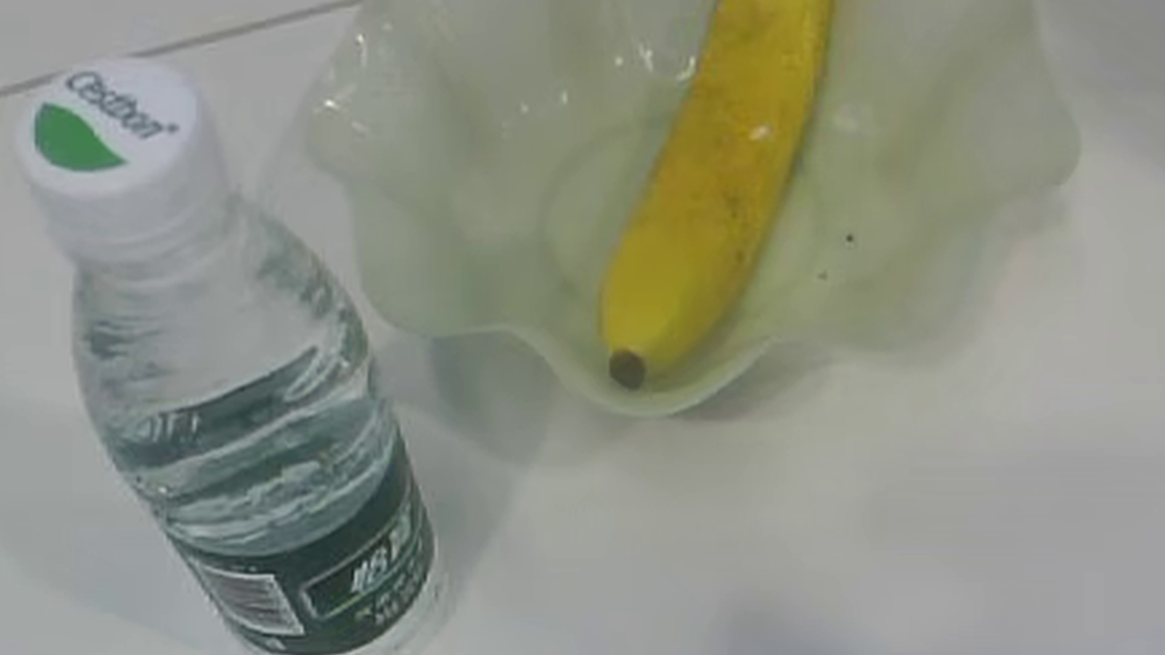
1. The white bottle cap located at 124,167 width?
The white bottle cap located at 124,167: about 2.9 cm.
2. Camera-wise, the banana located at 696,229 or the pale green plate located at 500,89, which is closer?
The banana, I think.
